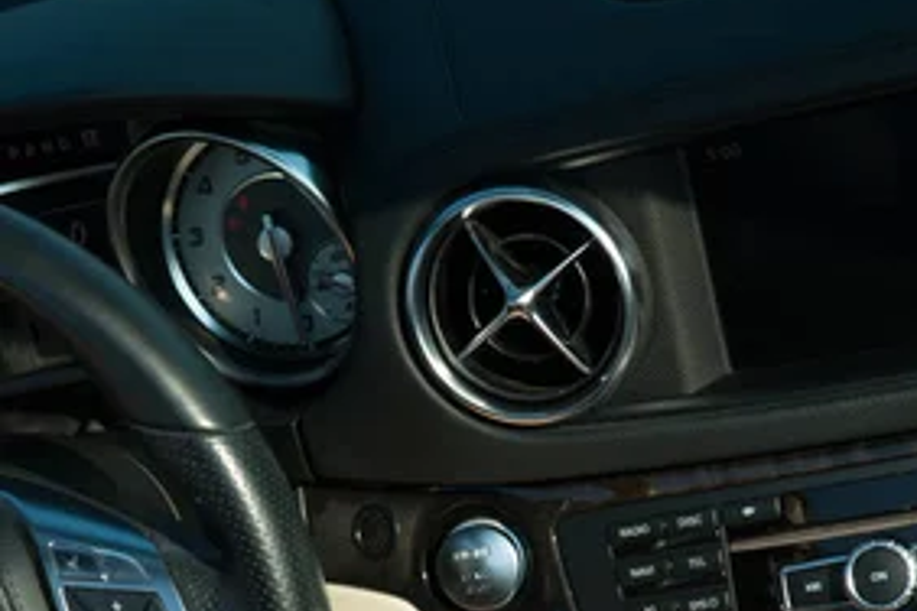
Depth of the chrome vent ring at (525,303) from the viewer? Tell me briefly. Approximately 1.46 m.
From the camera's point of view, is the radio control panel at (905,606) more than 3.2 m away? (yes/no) No.
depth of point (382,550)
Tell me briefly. About 1.55 m from the camera.
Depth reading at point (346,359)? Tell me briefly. Point (346,359) sits about 1.51 m away.
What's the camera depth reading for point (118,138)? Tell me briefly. 1.49 m.
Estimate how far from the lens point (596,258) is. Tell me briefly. It's roughly 1.47 m from the lens.
